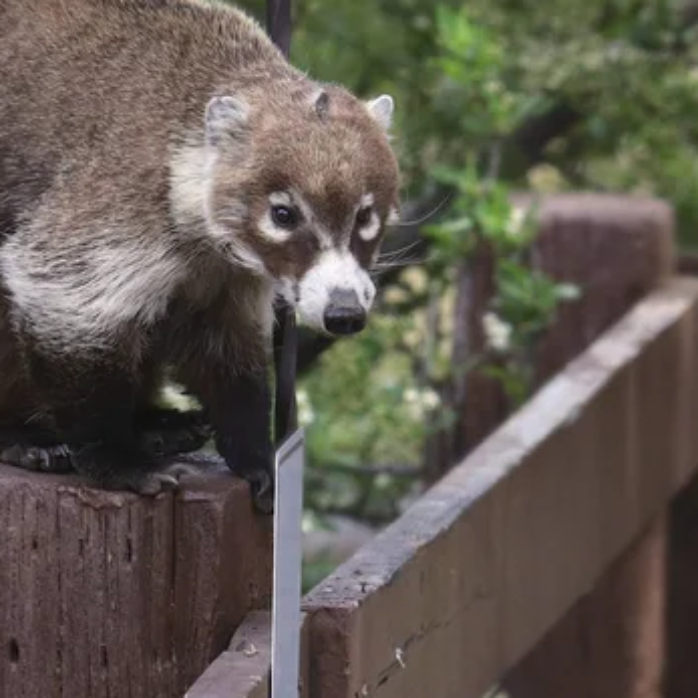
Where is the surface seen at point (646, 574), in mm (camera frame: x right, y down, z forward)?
(464, 351, 7514)

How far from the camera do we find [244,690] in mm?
4099

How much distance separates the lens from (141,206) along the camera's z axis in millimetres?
5905

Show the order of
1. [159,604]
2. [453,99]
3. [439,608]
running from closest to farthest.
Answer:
[159,604], [439,608], [453,99]

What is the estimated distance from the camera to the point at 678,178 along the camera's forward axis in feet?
34.8

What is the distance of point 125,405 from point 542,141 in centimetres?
470

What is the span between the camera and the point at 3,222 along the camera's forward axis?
6214mm

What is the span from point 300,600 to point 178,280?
157 cm

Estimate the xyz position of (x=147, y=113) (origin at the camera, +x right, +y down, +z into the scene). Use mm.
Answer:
(-253, -296, 6041)

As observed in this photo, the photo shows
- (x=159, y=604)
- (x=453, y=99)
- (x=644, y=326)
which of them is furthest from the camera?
(x=453, y=99)

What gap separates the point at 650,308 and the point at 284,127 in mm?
1656

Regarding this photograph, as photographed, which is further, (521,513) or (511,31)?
(511,31)

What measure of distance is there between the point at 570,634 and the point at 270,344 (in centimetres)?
175

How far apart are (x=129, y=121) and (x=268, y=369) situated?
0.35 m

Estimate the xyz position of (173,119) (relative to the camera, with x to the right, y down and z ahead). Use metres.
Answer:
(-0.22, -0.29, 6.01)

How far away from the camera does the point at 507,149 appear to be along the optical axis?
9.76 metres

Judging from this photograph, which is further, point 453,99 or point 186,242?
point 453,99

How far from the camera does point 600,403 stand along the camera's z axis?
6540 millimetres

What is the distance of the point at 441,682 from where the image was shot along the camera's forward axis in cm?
540

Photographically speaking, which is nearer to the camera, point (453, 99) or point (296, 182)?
point (296, 182)

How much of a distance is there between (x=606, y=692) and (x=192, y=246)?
6.01 feet

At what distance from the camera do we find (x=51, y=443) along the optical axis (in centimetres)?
587

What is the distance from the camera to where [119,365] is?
5765mm
